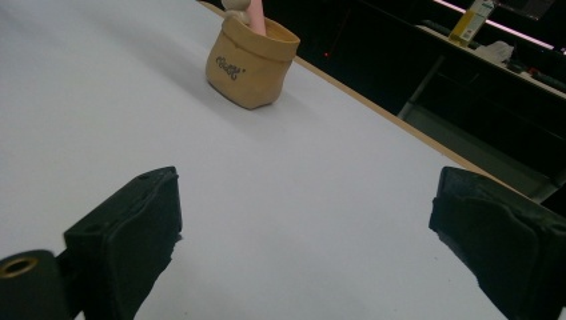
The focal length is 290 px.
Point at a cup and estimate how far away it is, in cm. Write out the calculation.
Location: (248, 63)
Edge pixels: (214, 46), (284, 74)
Apparent size = √((284 - 214)² + (74 - 46)²) = 75 px
Actual size ≈ 7.6 cm
Distance from the camera = focal length · actual size / apparent size = 290 · 7.6 / 75 = 29.4 cm
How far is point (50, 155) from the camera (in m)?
0.176
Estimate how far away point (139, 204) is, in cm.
6.9
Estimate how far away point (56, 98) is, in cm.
21.7
